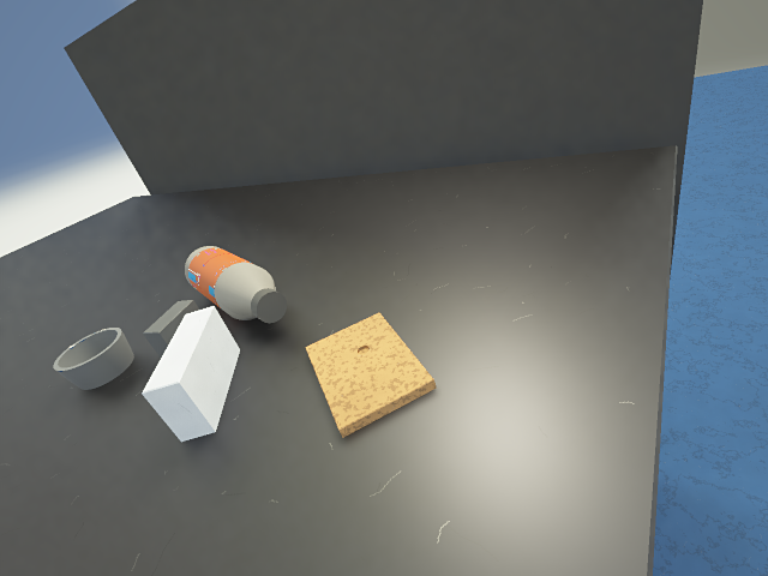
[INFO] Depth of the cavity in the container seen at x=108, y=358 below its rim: 2.6 cm
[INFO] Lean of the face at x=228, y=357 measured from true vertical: 0°
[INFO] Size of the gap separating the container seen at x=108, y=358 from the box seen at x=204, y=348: 9.8 cm
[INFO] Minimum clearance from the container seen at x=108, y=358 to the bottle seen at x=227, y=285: 8.3 cm
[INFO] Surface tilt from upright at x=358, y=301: 90°
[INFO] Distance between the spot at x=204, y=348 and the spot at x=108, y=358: 14.4 cm
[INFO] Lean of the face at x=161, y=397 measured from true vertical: 0°
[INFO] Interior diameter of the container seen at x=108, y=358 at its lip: 5.5 cm
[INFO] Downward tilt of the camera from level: 30°
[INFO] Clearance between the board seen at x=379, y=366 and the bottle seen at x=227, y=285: 5.3 cm
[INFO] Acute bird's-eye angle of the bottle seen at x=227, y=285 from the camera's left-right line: 48°
